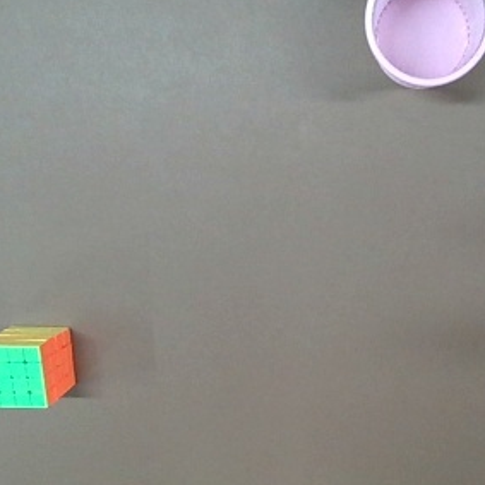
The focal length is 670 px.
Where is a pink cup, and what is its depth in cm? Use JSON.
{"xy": [429, 5], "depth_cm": 54.5}
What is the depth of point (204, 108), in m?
0.58
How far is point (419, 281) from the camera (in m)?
0.61
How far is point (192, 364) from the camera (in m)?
0.64
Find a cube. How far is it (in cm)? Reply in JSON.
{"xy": [24, 365], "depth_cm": 59.0}
